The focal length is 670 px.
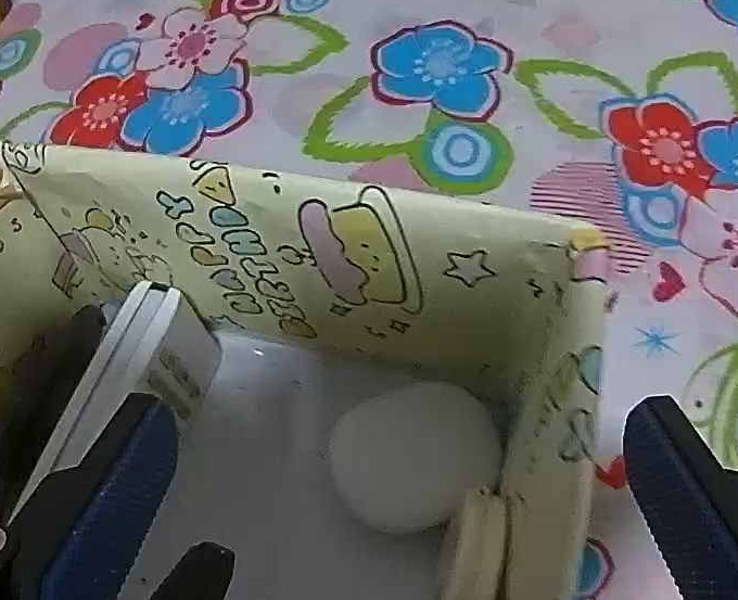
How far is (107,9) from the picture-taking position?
1.296 feet

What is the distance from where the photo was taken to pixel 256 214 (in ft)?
0.598

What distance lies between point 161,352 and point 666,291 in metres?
0.194

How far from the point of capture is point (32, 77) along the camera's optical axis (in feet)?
1.201

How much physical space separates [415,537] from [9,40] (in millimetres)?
410

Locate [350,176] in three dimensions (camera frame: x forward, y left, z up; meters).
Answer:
(0.297, 0.009, 0.055)

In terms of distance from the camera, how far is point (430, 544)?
209 millimetres

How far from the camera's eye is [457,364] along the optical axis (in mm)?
218

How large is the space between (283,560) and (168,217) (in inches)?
4.58

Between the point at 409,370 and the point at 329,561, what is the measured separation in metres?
0.072

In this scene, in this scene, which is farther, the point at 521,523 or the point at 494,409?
the point at 494,409

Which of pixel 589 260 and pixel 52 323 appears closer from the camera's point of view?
pixel 589 260

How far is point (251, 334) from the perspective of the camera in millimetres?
238

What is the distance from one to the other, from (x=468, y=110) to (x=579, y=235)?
0.175 metres

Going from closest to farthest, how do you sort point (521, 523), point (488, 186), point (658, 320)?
point (521, 523) → point (658, 320) → point (488, 186)

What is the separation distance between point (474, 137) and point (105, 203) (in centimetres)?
17.6

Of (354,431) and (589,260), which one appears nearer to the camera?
(589,260)

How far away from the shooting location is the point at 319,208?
6.85 inches

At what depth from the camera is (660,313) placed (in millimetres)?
250

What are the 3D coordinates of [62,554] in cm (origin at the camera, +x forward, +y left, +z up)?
(7.6, 3.9, -3.4)

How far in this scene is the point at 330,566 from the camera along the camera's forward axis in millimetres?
208

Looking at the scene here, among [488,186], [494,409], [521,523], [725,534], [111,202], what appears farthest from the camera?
[488,186]

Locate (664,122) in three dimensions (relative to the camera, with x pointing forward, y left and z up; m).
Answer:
(0.302, -0.148, 0.086)
